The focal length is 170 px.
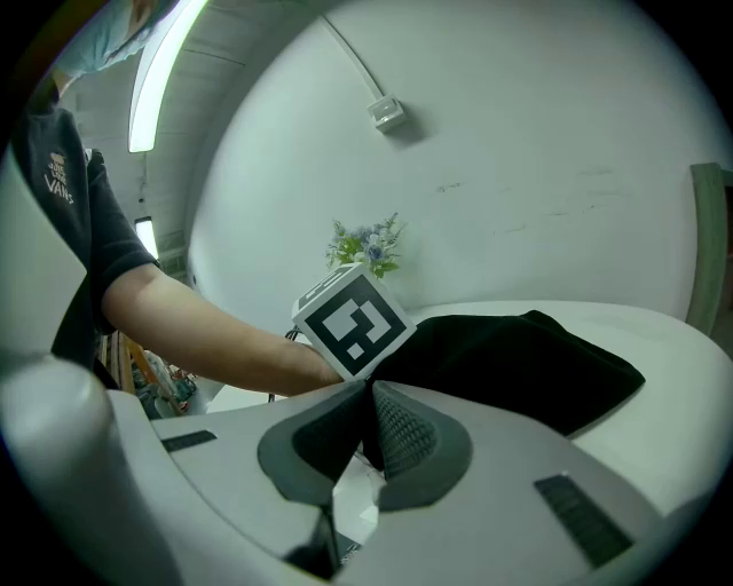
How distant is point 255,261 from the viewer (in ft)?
3.078

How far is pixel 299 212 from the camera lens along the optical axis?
2.153 ft

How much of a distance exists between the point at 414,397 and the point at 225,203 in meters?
1.485

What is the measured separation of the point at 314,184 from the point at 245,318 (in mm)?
1045

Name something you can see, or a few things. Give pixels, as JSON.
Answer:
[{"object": "bag", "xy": [527, 355]}]

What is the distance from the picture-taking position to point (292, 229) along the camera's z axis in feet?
2.321

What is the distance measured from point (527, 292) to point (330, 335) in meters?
0.543

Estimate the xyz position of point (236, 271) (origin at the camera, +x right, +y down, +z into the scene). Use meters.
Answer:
(-0.893, -0.155, 0.996)

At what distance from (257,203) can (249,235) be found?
0.710ft

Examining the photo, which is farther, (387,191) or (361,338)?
(387,191)

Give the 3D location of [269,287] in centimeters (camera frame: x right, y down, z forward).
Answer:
(-59.8, -4.2, 95.7)

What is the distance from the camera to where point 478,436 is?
4.5 centimetres

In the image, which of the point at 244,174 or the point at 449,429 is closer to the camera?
the point at 449,429

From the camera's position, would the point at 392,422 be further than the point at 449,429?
Yes

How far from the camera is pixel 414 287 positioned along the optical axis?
551 mm

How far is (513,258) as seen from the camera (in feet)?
1.249

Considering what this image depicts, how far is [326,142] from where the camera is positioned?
0.491 m

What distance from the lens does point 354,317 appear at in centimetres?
11.8
